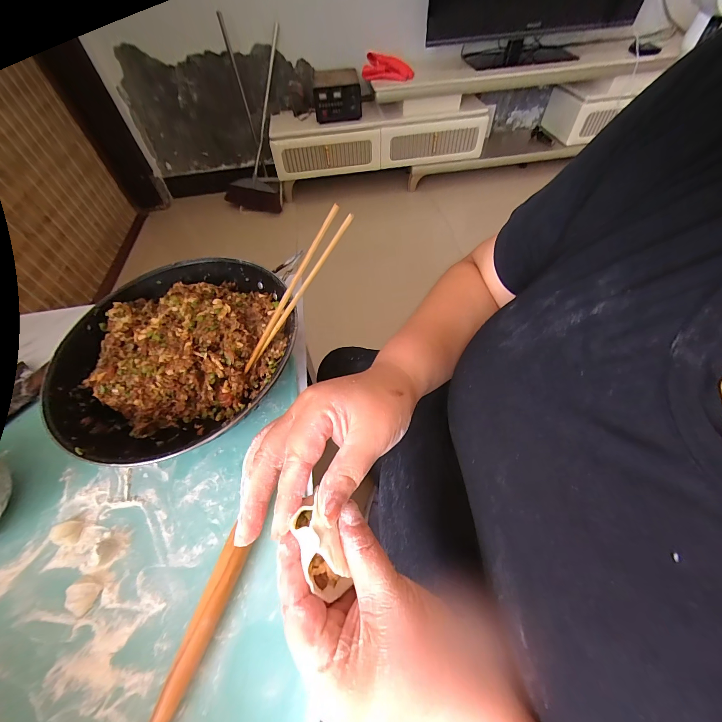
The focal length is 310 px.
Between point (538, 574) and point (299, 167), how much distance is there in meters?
2.07

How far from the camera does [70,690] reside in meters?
0.28

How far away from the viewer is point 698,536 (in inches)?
4.48

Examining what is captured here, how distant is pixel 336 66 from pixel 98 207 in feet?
4.89

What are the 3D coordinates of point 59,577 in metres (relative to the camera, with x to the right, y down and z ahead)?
(-0.323, 0.232, 0.332)

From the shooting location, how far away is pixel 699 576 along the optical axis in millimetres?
110

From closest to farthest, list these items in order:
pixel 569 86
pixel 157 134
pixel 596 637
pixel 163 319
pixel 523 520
1. pixel 596 637
2. pixel 523 520
3. pixel 163 319
4. pixel 569 86
5. pixel 157 134

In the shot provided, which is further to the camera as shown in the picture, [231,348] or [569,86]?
[569,86]

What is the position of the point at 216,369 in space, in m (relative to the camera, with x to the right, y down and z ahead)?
(-0.198, 0.012, 0.425)

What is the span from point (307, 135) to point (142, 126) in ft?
3.42

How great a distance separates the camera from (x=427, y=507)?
271 mm

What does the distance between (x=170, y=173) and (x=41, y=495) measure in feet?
7.55

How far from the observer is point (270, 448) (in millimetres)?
186

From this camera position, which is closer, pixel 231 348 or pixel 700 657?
pixel 700 657

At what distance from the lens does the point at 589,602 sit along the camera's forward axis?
130 mm

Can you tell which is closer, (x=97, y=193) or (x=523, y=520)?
(x=523, y=520)

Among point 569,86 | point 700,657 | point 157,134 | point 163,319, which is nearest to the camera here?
point 700,657

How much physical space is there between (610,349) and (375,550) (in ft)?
0.52

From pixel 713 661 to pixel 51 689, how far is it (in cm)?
48.2

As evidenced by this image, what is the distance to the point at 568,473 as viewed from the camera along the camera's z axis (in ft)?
0.49

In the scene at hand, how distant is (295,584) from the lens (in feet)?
0.52

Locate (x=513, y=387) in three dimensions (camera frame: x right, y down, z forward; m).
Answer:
(0.090, 0.016, 0.182)

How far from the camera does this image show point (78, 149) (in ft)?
5.15
